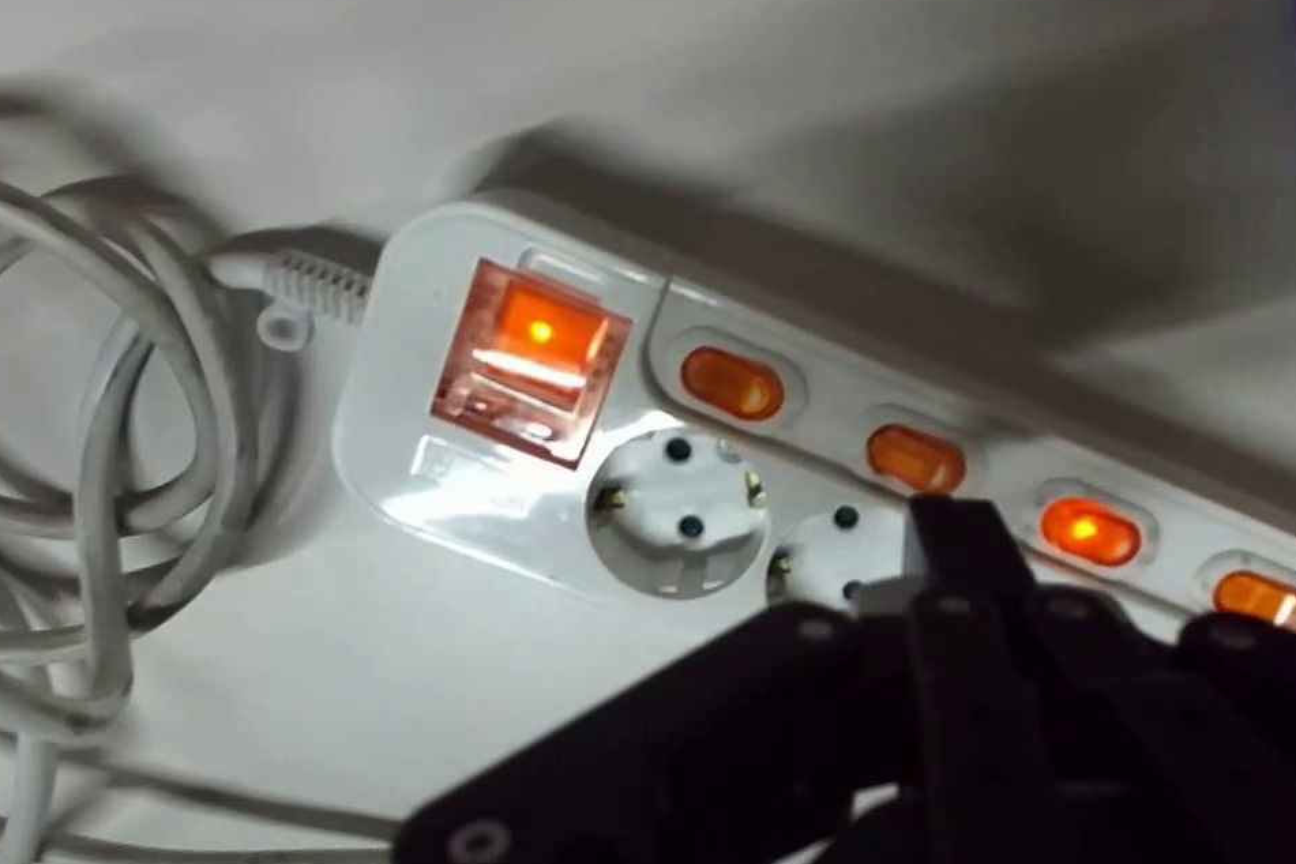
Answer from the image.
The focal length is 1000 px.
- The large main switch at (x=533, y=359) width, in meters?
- It's about 0.032 meters across.
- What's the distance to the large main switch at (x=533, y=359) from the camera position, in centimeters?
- 20.4 centimeters or so.
